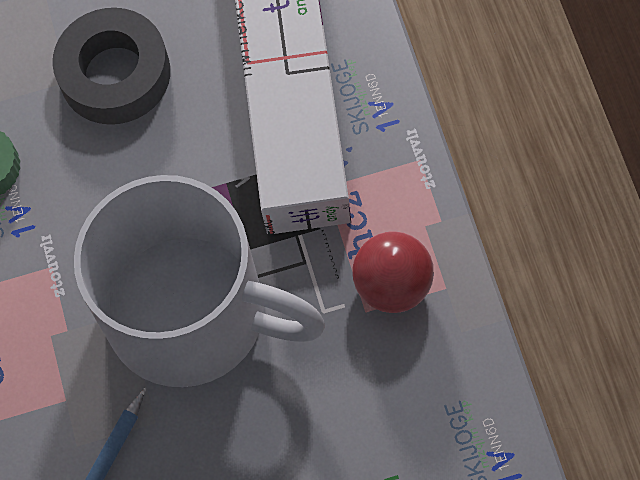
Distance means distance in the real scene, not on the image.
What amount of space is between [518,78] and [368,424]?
3.675 feet

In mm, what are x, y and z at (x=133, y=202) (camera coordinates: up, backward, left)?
(18, -763, 89)

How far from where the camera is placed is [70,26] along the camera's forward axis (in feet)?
2.786

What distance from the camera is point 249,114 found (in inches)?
31.82

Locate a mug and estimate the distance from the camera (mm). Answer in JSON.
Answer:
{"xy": [176, 280], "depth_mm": 808}

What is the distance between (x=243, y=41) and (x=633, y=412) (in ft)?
3.231

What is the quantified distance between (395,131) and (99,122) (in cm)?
15.6

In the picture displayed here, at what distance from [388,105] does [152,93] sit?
123 millimetres

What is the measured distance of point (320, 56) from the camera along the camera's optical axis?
0.817 m

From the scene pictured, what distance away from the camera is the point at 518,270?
1758mm

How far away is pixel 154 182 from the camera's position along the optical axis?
750mm

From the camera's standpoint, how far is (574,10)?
182.4 centimetres

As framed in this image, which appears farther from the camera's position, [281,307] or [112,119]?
[112,119]

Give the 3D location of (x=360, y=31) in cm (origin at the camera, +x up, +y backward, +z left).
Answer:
(11.2, -85.9, -2.2)

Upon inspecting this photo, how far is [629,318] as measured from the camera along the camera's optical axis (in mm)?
1730

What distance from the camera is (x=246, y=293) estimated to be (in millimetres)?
737

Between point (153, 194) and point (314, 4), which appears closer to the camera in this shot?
point (153, 194)
